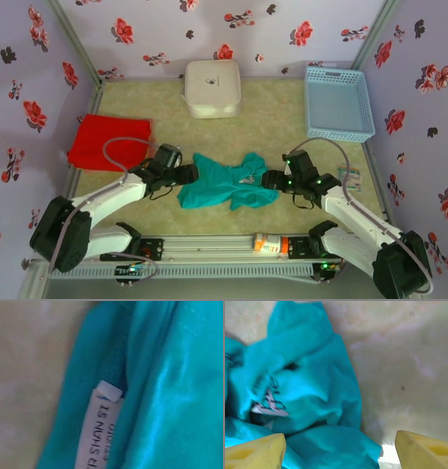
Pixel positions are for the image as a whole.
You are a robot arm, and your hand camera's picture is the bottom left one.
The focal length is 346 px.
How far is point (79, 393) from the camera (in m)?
0.139
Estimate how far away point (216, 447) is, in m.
0.141
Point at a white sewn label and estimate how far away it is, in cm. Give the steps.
Position in the image: (96, 436)
Opposite edges: (80, 431), (111, 439)
Apparent size = sqrt((111 - 80)^2 + (439 - 431)^2) = 32 px
Actual size: about 1.3 cm
Depth = focal length * actual size / apparent size = 346 * 1.3 / 32 = 14.1 cm
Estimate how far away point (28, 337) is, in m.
0.132
